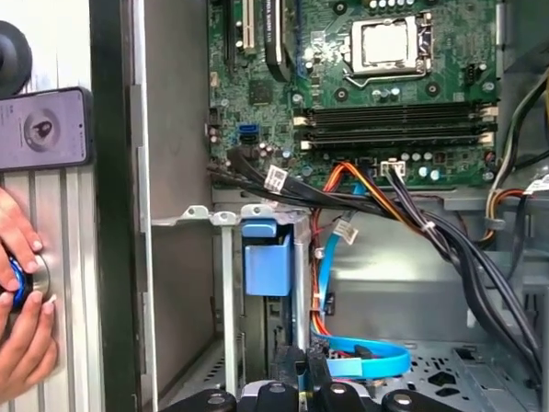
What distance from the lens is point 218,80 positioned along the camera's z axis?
1.087 ft

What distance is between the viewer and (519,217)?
0.235 meters

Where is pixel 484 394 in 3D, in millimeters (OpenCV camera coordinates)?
(140, 126, 237)

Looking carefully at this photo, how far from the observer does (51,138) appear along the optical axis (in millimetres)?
376

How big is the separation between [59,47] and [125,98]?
0.901 ft

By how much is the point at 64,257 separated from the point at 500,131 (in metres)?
0.441

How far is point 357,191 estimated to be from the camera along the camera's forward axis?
10.89 inches

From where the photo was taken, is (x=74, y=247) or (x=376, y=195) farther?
(x=74, y=247)

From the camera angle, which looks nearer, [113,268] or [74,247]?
[113,268]

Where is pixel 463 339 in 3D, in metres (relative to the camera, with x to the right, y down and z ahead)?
(0.170, 0.120, 0.319)

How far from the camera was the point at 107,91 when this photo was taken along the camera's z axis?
184 millimetres

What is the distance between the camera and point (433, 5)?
0.298 metres

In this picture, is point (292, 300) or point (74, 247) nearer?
point (292, 300)

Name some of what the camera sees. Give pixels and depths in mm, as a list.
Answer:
- disk [267,263]: 189 mm

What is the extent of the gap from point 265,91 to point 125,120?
16.8 centimetres

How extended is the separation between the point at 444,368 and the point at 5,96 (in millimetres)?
507

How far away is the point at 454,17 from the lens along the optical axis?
0.296 metres

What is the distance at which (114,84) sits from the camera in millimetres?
183
